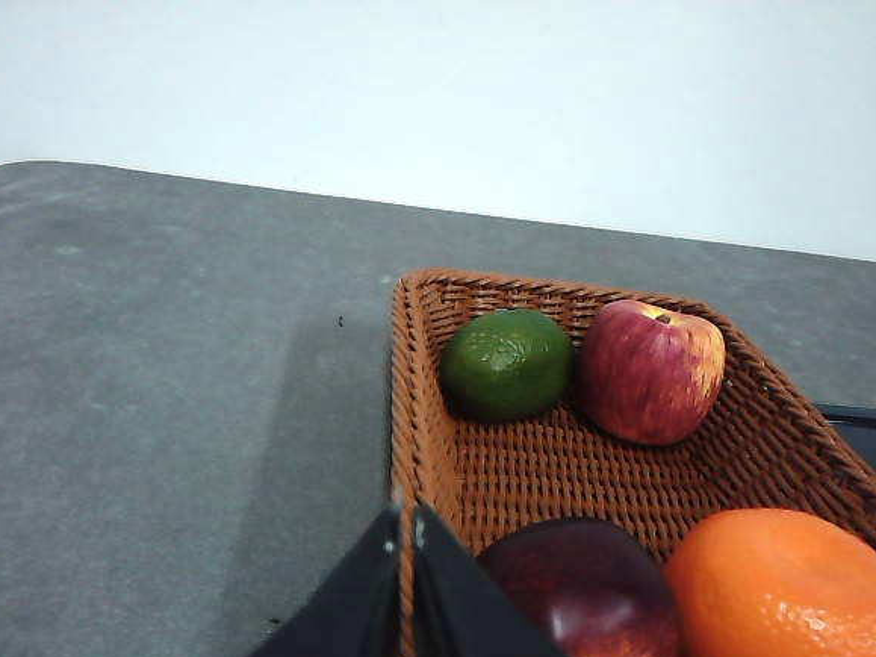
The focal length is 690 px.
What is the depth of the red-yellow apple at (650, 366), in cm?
35.3
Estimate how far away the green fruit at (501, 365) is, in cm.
36.6
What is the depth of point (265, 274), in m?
0.53
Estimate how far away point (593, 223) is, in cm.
74.1
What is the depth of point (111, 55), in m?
0.65
